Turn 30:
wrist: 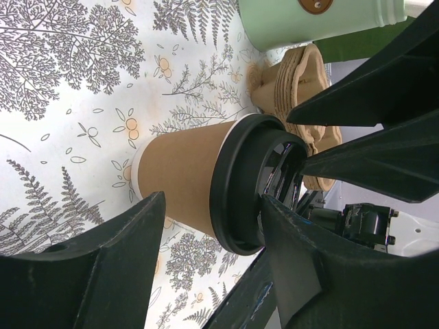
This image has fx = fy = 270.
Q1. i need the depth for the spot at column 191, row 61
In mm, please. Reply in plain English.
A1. Estimated at 250 mm.

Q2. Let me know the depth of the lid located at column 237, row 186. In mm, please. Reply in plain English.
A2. Looks like 139 mm.

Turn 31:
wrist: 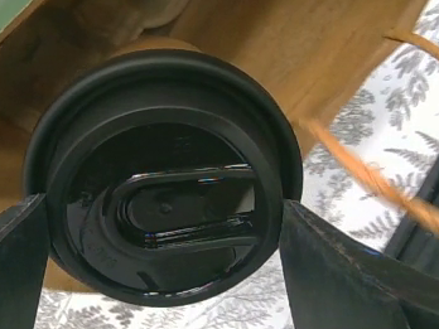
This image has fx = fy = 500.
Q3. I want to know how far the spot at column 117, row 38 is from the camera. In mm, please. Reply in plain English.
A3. The spot at column 117, row 38 sits about 383 mm away.

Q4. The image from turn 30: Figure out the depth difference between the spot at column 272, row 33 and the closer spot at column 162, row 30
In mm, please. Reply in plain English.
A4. 89 mm more distance.

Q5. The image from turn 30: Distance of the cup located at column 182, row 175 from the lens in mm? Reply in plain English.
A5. It's 158 mm away.

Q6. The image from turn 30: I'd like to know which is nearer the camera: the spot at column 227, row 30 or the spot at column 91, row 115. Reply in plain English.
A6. That's the spot at column 91, row 115.

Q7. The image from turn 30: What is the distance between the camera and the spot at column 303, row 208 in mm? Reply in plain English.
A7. 525 mm or so.

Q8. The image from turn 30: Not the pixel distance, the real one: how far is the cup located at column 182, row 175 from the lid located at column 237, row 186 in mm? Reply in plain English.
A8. Around 36 mm, point to point.

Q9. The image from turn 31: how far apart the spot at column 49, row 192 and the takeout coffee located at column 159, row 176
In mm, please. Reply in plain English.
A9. About 31 mm.

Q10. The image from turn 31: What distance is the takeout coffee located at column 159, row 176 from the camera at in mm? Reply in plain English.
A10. 141 mm or so.

